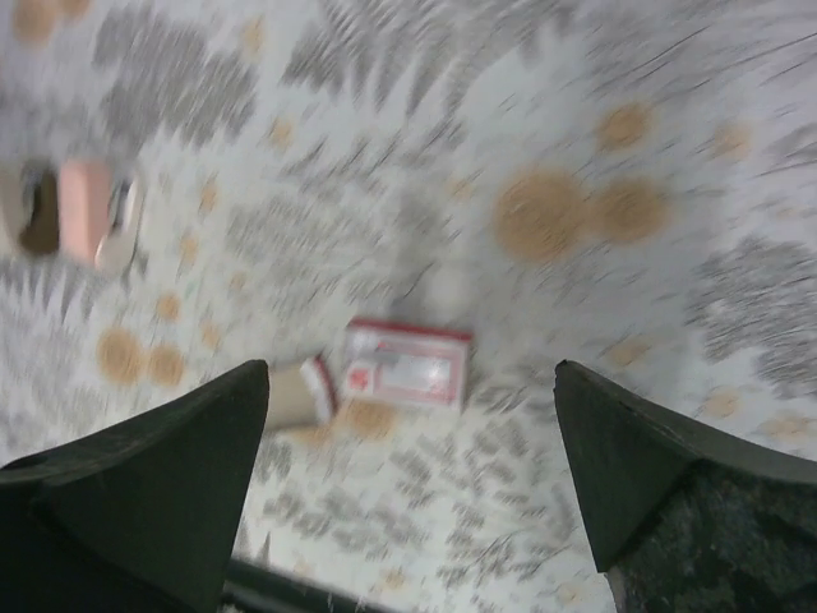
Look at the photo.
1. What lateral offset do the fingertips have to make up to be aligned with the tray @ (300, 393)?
Just about 6.6 centimeters left.
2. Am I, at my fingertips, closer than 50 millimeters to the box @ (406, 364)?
No.
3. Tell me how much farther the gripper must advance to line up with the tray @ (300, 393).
The tray @ (300, 393) is 7.0 centimeters ahead.
